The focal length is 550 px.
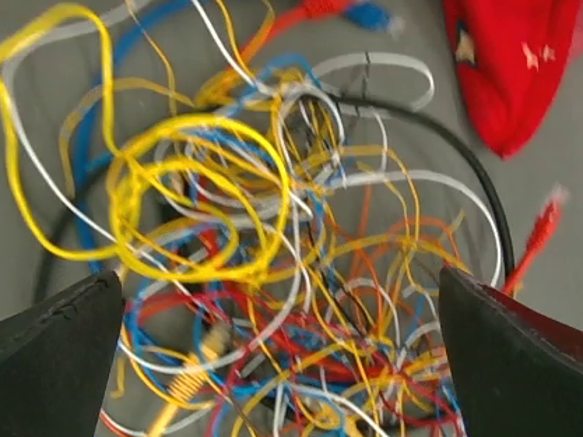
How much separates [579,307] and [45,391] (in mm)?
410

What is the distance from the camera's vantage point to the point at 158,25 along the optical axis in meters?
0.281

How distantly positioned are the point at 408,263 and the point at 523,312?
0.238m

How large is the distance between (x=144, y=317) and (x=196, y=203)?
64mm

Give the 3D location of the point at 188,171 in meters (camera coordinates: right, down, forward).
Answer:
(-0.049, -0.022, 0.255)

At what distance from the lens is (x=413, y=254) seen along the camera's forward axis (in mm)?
347

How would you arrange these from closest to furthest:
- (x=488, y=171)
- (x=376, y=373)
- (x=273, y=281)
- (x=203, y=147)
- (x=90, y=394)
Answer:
(x=90, y=394)
(x=203, y=147)
(x=273, y=281)
(x=376, y=373)
(x=488, y=171)

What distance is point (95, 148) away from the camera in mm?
267

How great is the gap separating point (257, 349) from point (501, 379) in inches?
7.51

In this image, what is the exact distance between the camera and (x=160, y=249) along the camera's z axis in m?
0.252

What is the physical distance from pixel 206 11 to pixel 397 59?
0.418 ft

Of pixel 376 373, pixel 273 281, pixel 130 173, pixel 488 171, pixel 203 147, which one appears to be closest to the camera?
pixel 130 173

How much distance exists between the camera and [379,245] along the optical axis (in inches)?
13.27

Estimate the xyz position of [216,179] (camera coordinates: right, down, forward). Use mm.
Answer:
(-35, -18, 252)

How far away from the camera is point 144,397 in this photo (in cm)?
27.4

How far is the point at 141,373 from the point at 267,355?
2.51 inches

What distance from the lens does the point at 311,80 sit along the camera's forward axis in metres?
0.312

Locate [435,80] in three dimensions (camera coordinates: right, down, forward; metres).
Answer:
(0.094, -0.091, 0.361)

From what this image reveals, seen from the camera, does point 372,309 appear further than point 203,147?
Yes

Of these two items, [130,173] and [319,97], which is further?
[319,97]

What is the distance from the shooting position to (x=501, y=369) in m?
0.107

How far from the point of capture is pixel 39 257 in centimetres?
25.5
